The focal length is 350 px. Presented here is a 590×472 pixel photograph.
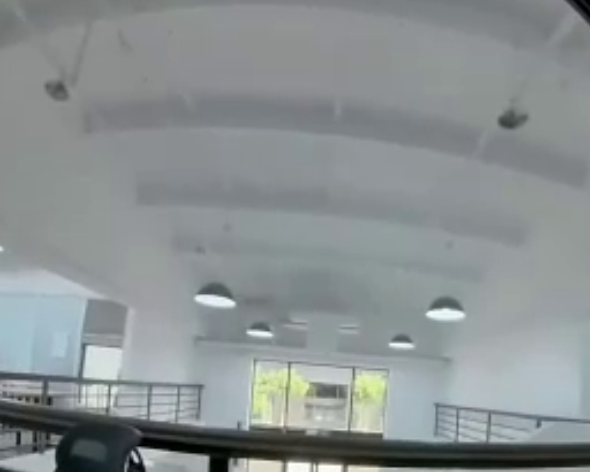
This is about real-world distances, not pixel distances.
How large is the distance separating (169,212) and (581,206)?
5.705 meters

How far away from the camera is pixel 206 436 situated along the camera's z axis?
83.8 cm

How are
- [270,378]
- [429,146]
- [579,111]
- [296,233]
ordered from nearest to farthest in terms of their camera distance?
1. [579,111]
2. [429,146]
3. [296,233]
4. [270,378]

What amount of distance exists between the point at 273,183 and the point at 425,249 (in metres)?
2.609

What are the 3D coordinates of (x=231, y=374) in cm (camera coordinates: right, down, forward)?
(-148.9, 292.3, 738.4)

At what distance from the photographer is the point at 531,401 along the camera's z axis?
3.800 m

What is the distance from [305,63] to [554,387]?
15.340ft

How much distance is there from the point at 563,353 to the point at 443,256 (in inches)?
103.31

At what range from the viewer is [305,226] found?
18.661 feet

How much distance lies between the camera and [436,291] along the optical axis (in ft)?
21.081

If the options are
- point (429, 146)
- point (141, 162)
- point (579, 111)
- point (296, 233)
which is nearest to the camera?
point (579, 111)

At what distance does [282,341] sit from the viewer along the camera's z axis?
24.603ft

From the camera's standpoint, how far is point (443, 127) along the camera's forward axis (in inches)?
137.50

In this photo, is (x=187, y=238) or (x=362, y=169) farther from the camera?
(x=187, y=238)

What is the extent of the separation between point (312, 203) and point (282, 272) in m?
2.247

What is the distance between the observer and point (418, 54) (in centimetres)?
283.0

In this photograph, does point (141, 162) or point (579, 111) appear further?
point (141, 162)

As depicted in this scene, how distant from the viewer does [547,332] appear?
3795 mm

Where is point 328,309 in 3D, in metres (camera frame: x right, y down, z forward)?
(0.682, 1.543, 7.399)

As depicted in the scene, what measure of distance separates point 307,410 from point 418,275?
149.37 inches

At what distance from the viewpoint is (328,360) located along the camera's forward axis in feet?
23.823

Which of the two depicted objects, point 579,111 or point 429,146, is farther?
point 429,146

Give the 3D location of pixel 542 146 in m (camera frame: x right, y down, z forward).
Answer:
(2.420, -1.100, 3.161)
